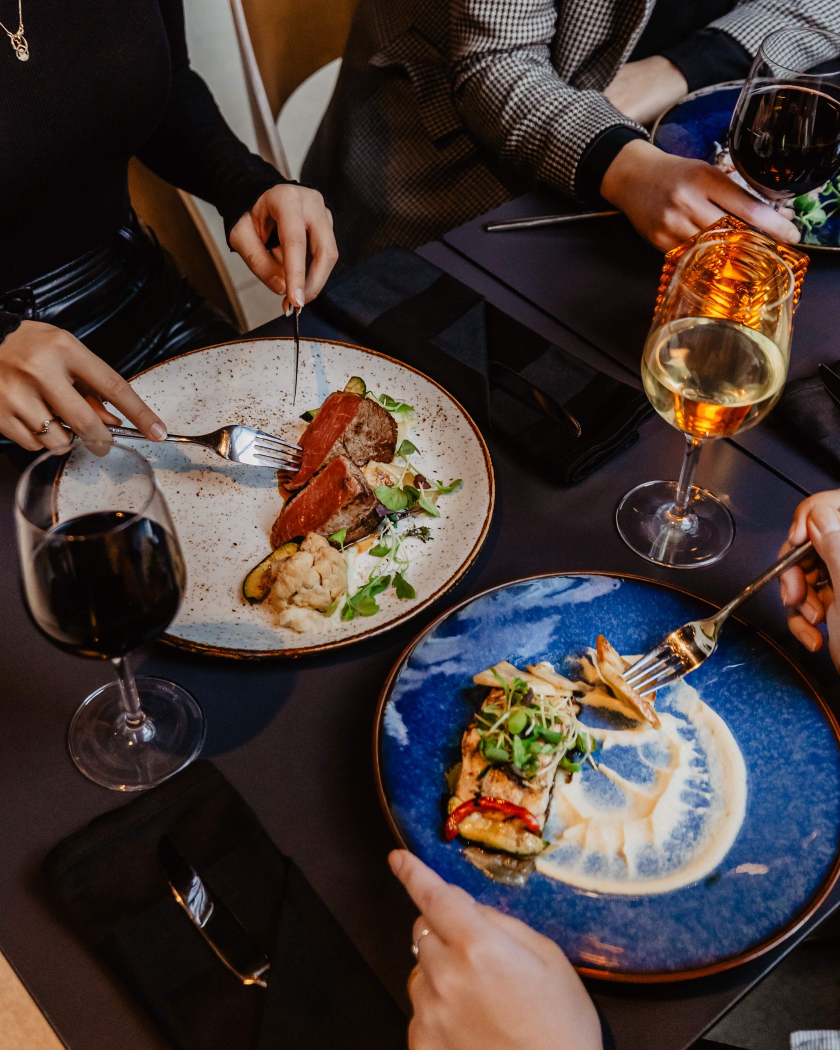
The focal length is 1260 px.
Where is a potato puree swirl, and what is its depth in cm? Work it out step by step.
Location: (648, 802)
Endpoints: (566, 882), (726, 727)
Span in pixels = √((726 − 566)² + (882 − 727)²) = 223 px
Physical span ≈ 12.1 cm
Distance = focal length × physical span ÷ span in pixels = 1260 × 12.1 ÷ 223 = 68.4 cm
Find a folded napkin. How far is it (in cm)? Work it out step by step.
Location: (486, 361)
Endpoints: (338, 273), (625, 446)
Span in pixels = √((625 − 338)² + (446 − 273)²) = 335 px
Physical span ≈ 25.0 cm
Distance = focal length × physical span ÷ span in pixels = 1260 × 25.0 ÷ 335 = 94.0 cm
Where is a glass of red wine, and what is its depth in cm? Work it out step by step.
Location: (109, 602)
Endpoints: (75, 441), (147, 784)
Span in pixels = √((147 − 75)² + (784 − 441)²) = 350 px
Physical span ≈ 18.6 cm
Distance = focal length × physical span ÷ span in pixels = 1260 × 18.6 ÷ 350 = 67.0 cm
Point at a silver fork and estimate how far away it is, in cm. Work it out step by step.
Location: (236, 446)
Endpoints: (64, 427), (299, 455)
Span in pixels = √((299 − 64)² + (455 − 427)²) = 237 px
Physical span ≈ 16.2 cm
Distance = focal length × physical span ÷ span in pixels = 1260 × 16.2 ÷ 237 = 86.1 cm
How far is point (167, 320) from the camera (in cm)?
118.5
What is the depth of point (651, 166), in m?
1.036
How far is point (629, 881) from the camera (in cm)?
66.4
